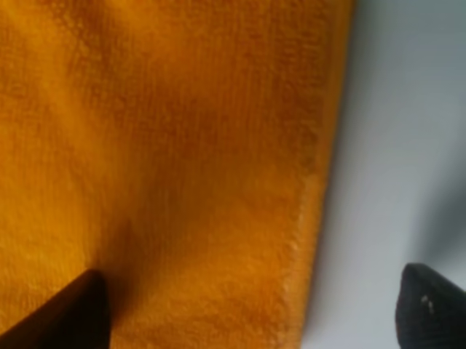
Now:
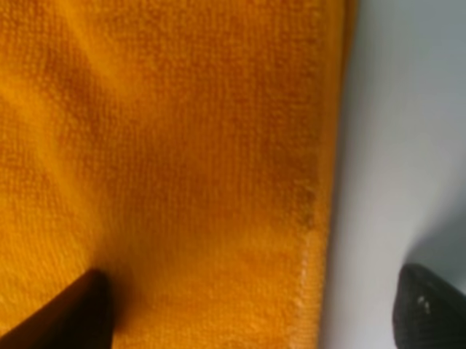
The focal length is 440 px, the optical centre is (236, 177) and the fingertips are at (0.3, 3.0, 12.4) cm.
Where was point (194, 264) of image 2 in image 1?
[196, 206]
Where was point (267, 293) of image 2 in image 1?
[265, 237]
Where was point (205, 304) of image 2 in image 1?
[205, 247]
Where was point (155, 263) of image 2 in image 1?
[158, 205]
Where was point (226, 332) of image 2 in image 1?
[222, 273]
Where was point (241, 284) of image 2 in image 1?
[241, 228]
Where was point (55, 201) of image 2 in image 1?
[56, 134]
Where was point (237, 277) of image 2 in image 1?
[236, 221]
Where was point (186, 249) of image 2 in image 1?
[190, 187]
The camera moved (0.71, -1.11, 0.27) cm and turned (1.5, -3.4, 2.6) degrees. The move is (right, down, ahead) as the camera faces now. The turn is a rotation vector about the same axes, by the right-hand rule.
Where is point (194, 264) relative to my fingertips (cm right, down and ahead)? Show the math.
In image 1: (196, 206)
Lens distortion: small
Corrected for the turn = (196, 206) rotated by (-1.5, 3.4, -2.6) degrees = (224, 219)
Parallax in y = 219 − 264 = -45 px
Pixels from centre = 219 − 177 = 42 px
Depth = (focal length × move down − pixels from centre × move ahead) ÷ parallax = (440 × (-1.11) − 42 × 0.27) ÷ (-45) = (-488.4 − 11.34) ÷ (-45) = -499.74 ÷ (-45) = 11.1 cm
Right of the camera = (x − centre x) × depth ÷ focal length = (194 − 236) × 11.1 ÷ 440 = -1.1 cm
Down from the camera = (y − centre y) × depth ÷ focal length = (264 − 177) × 11.1 ÷ 440 = 2.2 cm
Offset = (right, down, depth) − fingertips = (-1.1, 2.2, 11.1) − (0.3, 3.0, 12.4) = (-1.4, -0.8, -1.3) cm
Between the fingers? maybe
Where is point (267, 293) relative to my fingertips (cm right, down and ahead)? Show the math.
In image 1: (265, 237)
Lens distortion: small
Corrected for the turn = (265, 237) rotated by (-1.5, 3.4, -2.6) degrees = (295, 247)
Parallax in y = 247 − 293 = -46 px
Pixels from centre = 247 − 177 = 70 px
Depth = (focal length × move down − pixels from centre × move ahead) ÷ parallax = (440 × (-1.11) − 70 × 0.27) ÷ (-46) = (-488.4 − 18.9) ÷ (-46) = -507.3 ÷ (-46) = 11.0 cm
Right of the camera = (x − centre x) × depth ÷ focal length = (267 − 236) × 11.0 ÷ 440 = 0.8 cm
Down from the camera = (y − centre y) × depth ÷ focal length = (293 − 177) × 11.0 ÷ 440 = 2.9 cm
Offset = (right, down, depth) − fingertips = (0.8, 2.9, 11.0) − (0.3, 3.0, 12.4) = (0.5, -0.1, -1.4) cm
Between the fingers? yes
